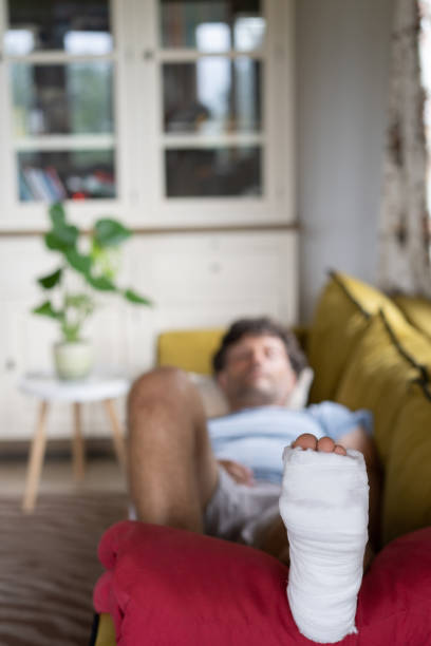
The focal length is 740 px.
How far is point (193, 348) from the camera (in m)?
2.56
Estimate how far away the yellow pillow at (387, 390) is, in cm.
161.2
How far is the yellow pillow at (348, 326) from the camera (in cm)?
212.9
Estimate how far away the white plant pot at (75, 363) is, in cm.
259.6
